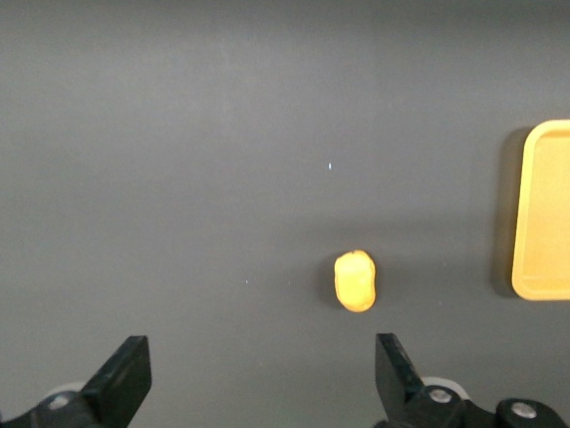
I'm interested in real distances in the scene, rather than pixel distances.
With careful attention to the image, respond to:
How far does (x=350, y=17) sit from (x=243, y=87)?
178 mm

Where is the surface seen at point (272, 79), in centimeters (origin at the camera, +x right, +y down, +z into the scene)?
(-1.8, -19.4, 55.6)

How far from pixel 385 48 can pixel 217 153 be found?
28.4cm

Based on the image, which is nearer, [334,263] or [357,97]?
[357,97]

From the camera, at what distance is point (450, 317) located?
0.618 meters

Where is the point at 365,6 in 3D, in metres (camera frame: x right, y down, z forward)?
(0.111, -0.288, 0.532)

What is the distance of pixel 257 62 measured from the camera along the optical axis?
0.552 m

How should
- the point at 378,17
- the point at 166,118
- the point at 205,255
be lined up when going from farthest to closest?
1. the point at 205,255
2. the point at 166,118
3. the point at 378,17

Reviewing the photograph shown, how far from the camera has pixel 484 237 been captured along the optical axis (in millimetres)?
589

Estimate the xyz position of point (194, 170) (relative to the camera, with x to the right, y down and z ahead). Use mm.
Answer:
(-137, -66, 586)

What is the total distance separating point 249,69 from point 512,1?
0.375 m

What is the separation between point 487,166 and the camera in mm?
568

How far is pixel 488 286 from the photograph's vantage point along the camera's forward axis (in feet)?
1.984

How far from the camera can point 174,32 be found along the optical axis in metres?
0.548

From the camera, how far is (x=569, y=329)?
2.015 feet

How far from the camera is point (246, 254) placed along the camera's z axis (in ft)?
2.002

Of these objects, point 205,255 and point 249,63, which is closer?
point 249,63

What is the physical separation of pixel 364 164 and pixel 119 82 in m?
0.380

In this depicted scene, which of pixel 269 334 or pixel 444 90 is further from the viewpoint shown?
pixel 269 334

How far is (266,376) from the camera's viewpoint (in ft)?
2.137

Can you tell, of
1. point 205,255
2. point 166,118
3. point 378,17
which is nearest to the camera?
point 378,17

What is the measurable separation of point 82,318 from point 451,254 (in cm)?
61.0

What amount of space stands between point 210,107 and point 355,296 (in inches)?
13.76
